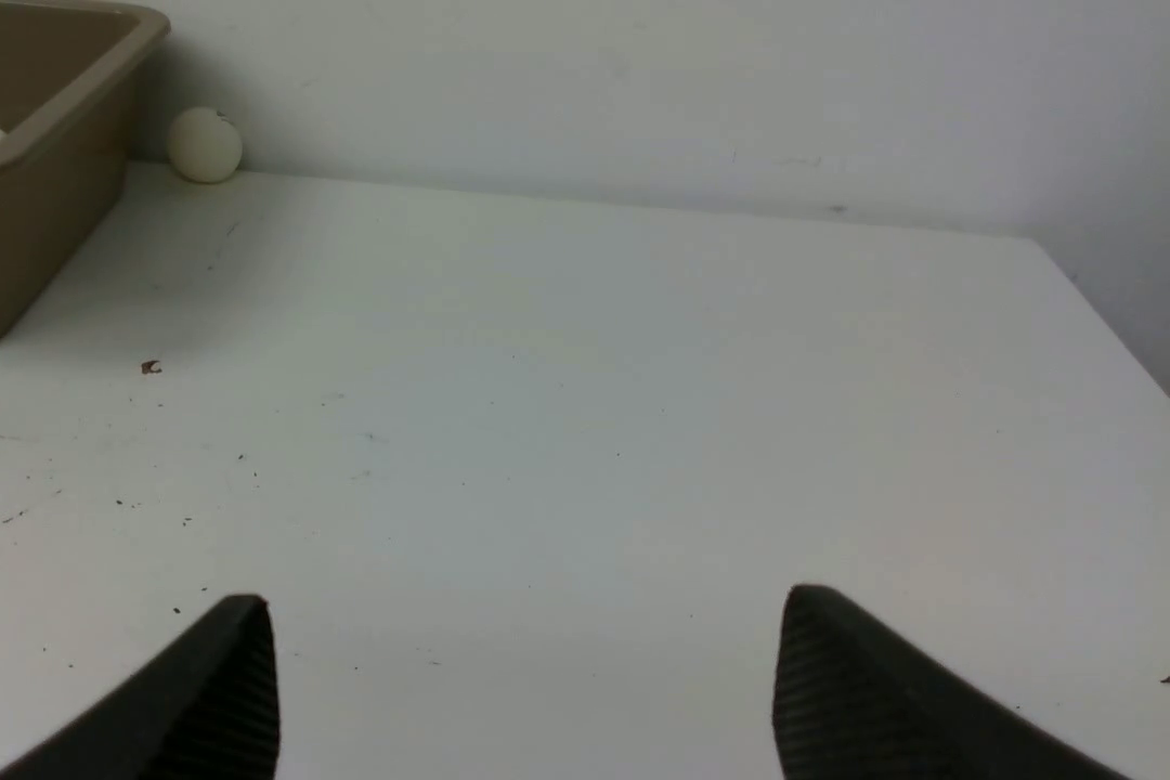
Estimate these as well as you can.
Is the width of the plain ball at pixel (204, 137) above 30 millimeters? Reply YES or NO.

YES.

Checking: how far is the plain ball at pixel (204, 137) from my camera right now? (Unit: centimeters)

Measured from the camera, the plain ball at pixel (204, 137) is 54.5 centimeters away.

